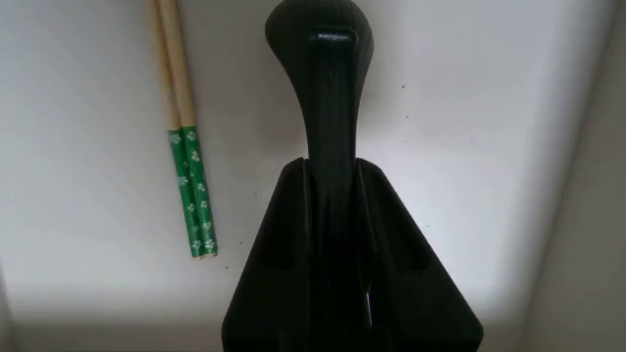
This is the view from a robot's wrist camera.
In terms of distance from the camera, by what margin does the surface at (570, 208) exceed the surface at (48, 131) (mm)? A rough figure will do. Tell me briefly. Something like 28 mm.
The surface at (248, 128) is how far from the surface at (457, 187) (mm)? A rough figure will do. Tell me briefly. Looks like 126 mm.
please estimate depth for the surface at (457, 187)
In mm, please. A rough figure will do. Answer in a sentence. It's 197 mm away.
Say the depth of the surface at (248, 128). In mm, please. A rough figure will do. Tell me briefly. Maybe 176 mm.
Checking: how far is the surface at (48, 131) from the surface at (137, 50) (mm)? A rough figure will do. Tell me briefly. Close to 64 mm.
Estimate the distance between the camera and the surface at (137, 50). In mm, please. A rough figure will do. Answer in a sentence. The depth is 159 mm.
